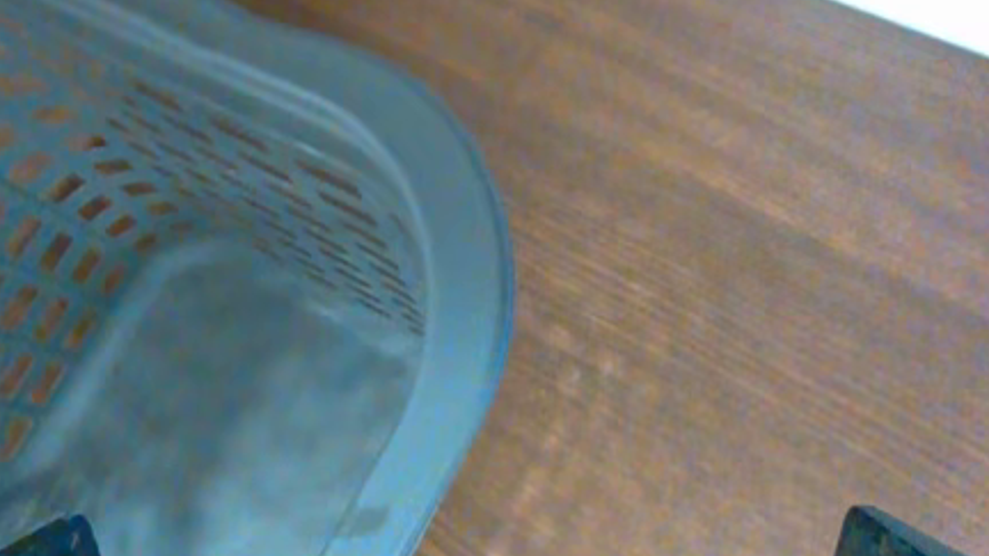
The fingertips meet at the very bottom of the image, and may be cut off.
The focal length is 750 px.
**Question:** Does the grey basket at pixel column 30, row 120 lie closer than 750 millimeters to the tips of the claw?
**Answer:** Yep.

